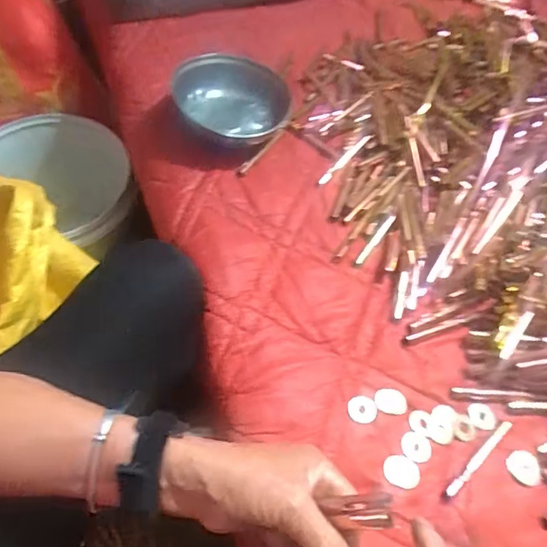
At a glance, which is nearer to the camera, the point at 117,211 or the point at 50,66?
the point at 117,211

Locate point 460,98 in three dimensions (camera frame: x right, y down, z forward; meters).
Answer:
(0.248, -0.233, 0.639)

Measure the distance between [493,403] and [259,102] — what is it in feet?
1.44

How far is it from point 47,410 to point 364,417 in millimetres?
256

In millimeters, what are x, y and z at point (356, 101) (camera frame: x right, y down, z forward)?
(107, -222, 613)

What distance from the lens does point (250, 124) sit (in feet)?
1.98

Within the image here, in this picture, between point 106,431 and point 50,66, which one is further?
point 50,66

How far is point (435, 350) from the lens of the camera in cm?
47.0

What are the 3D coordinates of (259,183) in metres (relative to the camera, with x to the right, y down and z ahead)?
(-0.017, -0.104, 0.547)

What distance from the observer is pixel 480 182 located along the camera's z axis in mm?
573

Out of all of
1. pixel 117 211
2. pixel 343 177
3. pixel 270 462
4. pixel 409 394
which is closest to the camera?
pixel 270 462

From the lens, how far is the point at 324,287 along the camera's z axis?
0.49m

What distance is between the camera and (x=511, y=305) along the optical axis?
47.2cm

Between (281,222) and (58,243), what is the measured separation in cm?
26.7

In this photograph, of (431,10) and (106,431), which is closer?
(106,431)

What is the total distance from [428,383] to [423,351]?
3.1 cm

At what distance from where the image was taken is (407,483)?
406 millimetres

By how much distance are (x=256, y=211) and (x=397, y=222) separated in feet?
0.51

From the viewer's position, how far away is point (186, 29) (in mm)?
751

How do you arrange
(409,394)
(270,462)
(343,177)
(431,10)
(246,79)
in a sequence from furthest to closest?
(431,10), (246,79), (343,177), (409,394), (270,462)

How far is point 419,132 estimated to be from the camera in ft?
1.92

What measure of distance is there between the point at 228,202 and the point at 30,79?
1.831 ft

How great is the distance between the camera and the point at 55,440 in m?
0.33
